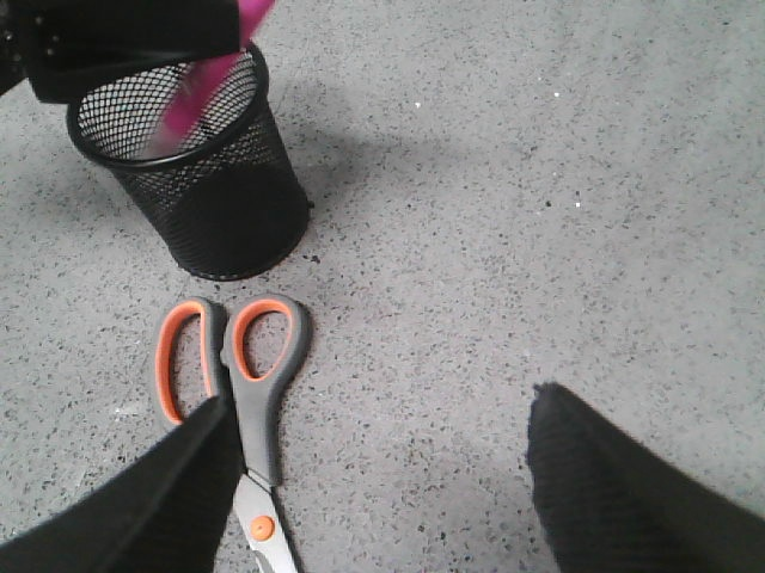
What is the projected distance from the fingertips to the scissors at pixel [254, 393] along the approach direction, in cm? 13.5 centimetres in the pointing direction.
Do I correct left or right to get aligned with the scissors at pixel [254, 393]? Should be left.
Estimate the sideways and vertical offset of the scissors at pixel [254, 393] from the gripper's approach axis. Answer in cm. Move the gripper 6.0 centimetres left and 7.5 centimetres down.
